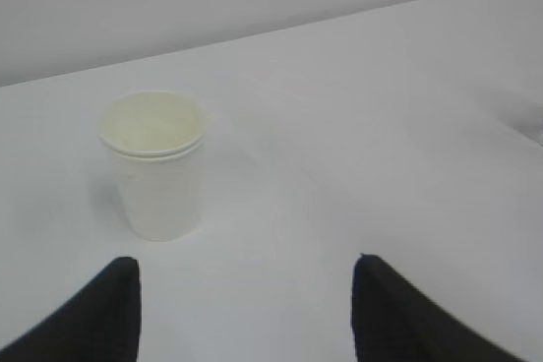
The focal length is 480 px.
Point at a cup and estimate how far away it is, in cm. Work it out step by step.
Pixel: (151, 131)
Edge pixels: (151, 91), (151, 240)
Apparent span = 240 - 91 = 149 px
Real span ≈ 10.0 cm
Depth = focal length × real span / apparent span = 480 × 10.0 / 149 = 32.2 cm
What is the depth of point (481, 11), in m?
0.65
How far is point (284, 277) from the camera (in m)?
0.31
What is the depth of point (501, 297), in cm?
29.5
